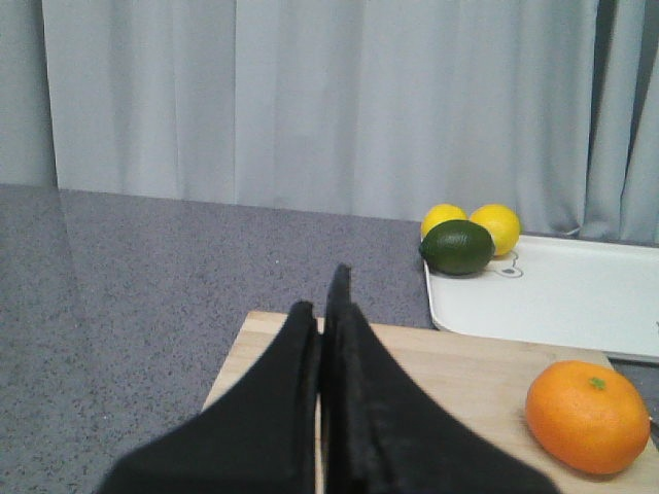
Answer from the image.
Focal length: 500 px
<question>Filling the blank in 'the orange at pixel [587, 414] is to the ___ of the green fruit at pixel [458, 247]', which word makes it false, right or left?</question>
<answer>Left</answer>
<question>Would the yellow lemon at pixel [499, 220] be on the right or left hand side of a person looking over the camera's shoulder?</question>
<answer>Right</answer>
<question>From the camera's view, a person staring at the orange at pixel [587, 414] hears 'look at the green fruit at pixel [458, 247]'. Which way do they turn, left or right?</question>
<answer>Left</answer>
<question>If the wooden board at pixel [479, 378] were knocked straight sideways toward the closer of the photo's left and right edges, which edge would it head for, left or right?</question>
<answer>Right</answer>
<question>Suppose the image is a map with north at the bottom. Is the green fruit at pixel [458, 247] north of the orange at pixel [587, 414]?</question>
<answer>No</answer>
